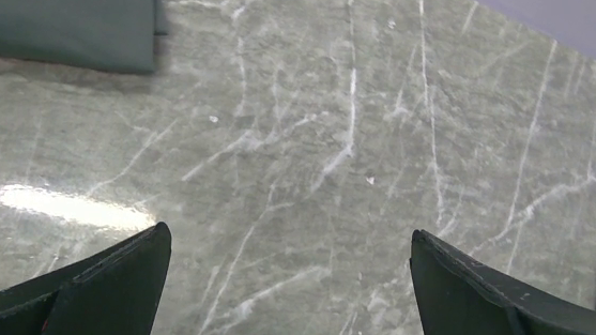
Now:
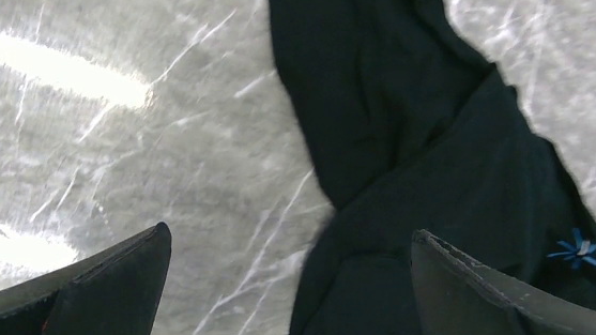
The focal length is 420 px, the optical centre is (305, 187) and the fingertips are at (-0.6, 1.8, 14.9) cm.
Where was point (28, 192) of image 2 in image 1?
[23, 266]
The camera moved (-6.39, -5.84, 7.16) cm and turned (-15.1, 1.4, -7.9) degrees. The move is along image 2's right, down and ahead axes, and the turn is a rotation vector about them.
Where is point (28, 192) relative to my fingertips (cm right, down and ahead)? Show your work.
Same point in image 1: (23, 266)
Lens distortion: small
With the camera's turn undone = (23, 266) rotated by (15.1, -1.4, 7.9) degrees = (8, 114)
Parallax in y = 114 - 192 = -78 px
Pixels from centre = 114 - 187 = -73 px
Depth = (focal length * move down - pixels from centre * move ahead) / parallax = (420 * (-5.84) - (-73) * 7.16) / (-78) = (-2452.8 - (-522.68)) / (-78) = -1930.12 / (-78) = 24.7 cm
Right of the camera: about -16.5 cm
Down from the camera: about 0.3 cm
Offset = (right, down, depth) - fingertips = (-16.5, 0.3, 24.7) - (-0.6, 1.8, 14.9) = (-15.9, -1.5, 9.8) cm
If I closed now, would that point be between the fingertips? no
